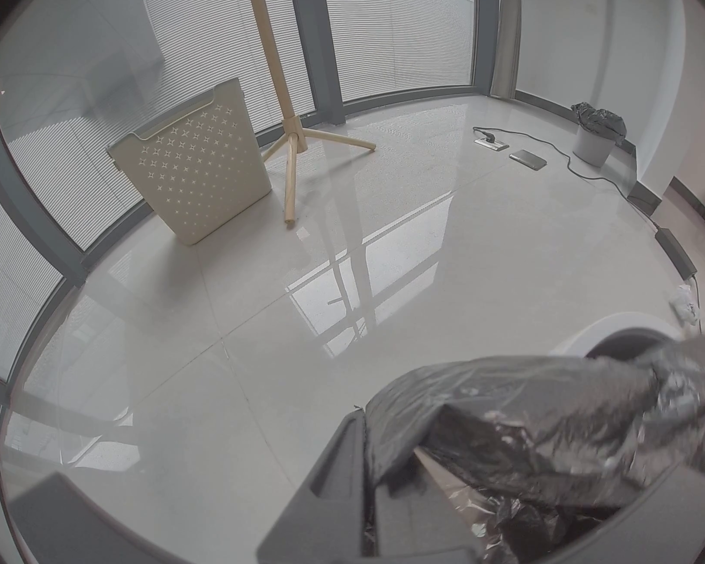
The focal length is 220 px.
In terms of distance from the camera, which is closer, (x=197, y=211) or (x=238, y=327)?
(x=238, y=327)

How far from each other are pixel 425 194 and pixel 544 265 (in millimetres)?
339

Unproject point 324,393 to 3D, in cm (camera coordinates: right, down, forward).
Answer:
(-4.2, 16.4, 30.7)

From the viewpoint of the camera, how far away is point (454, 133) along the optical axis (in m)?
0.82

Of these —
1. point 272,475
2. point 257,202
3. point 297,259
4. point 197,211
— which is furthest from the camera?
point 257,202

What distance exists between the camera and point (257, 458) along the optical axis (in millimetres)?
259

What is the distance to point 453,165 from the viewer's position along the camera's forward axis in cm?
63.8

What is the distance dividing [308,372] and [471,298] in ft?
0.99

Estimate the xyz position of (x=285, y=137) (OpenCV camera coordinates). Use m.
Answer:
(-0.208, -0.441, 0.611)

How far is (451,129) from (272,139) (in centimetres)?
82.9

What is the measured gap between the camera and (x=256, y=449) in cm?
26.7

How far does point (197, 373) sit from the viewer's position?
1.145 feet

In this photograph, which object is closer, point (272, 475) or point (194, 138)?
point (272, 475)

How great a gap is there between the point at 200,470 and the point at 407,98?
1.83m

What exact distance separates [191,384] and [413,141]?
101.2 centimetres

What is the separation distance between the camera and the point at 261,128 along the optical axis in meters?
0.95

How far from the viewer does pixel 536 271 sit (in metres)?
0.37

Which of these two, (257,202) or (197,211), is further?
(257,202)

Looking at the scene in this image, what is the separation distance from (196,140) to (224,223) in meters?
0.25

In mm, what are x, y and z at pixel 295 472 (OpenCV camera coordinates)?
(-83, 261, 243)

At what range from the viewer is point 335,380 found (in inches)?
12.48

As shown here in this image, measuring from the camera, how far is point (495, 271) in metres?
0.39

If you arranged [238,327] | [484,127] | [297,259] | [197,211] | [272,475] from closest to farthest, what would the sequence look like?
[272,475] → [238,327] → [297,259] → [197,211] → [484,127]
